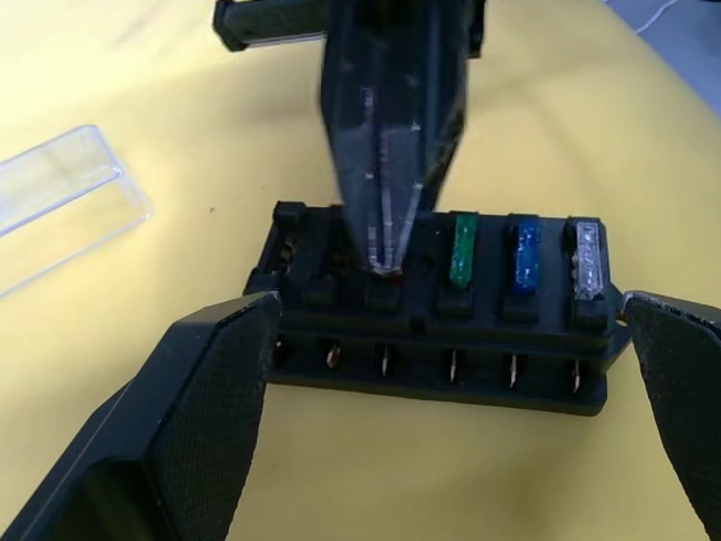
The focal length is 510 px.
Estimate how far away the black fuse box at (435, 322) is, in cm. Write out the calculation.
Real size ≈ 4.7 cm
Edges: (431, 398), (443, 214)
Size in pixels = √((443 - 431)² + (398 - 214)²) = 184 px
Distance = focal length × real size / size in pixels = 510 × 4.7 / 184 = 13.0 cm
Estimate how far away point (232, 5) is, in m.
0.165
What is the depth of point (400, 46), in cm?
11.2
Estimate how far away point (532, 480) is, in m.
0.120
